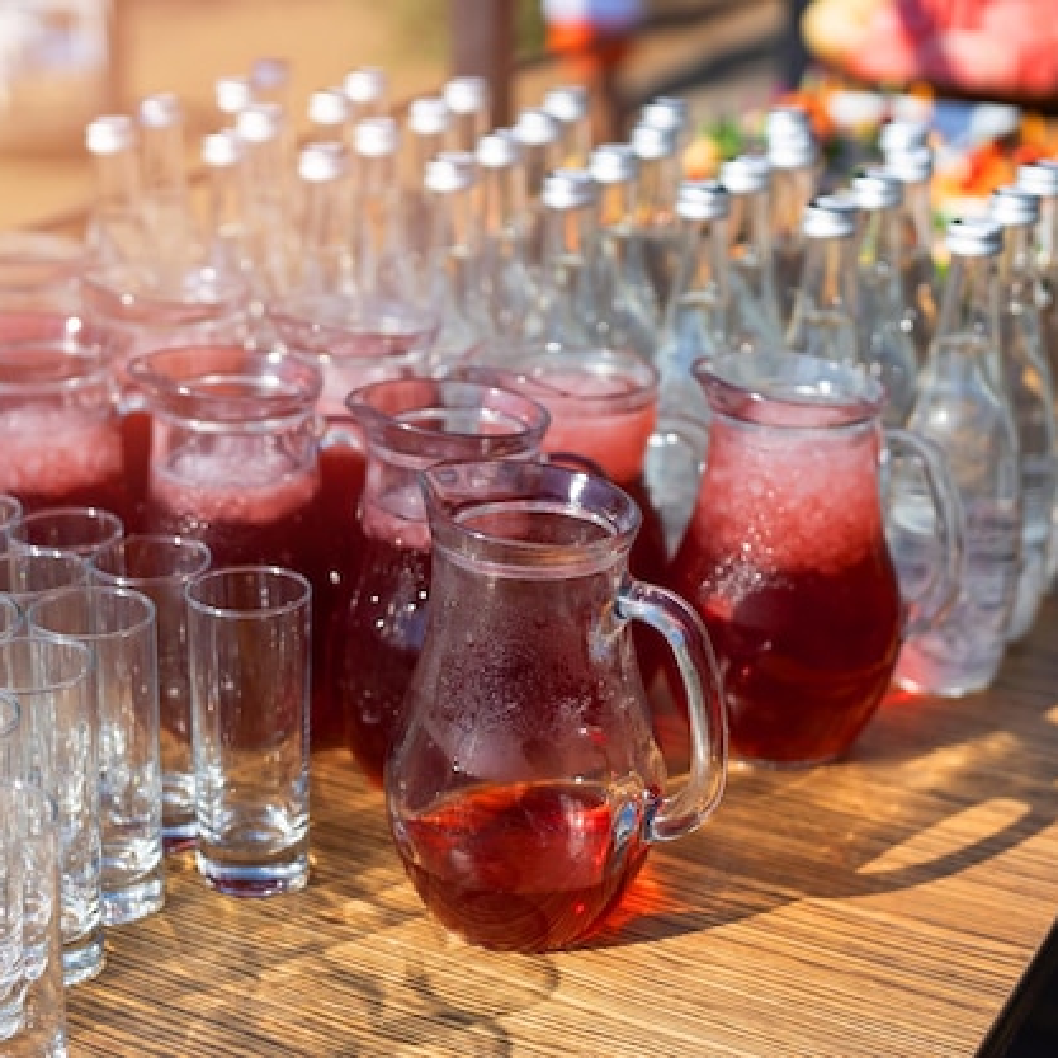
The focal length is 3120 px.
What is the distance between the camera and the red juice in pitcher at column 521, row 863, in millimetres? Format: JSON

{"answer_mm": 1338}

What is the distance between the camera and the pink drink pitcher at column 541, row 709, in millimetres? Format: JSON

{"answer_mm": 1333}

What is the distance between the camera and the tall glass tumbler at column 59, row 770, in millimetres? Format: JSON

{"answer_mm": 1317}

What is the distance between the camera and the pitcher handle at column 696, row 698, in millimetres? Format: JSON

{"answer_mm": 1345}

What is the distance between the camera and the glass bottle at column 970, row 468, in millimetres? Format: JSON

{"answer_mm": 1660}

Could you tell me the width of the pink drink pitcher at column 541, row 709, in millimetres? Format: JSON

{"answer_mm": 135}

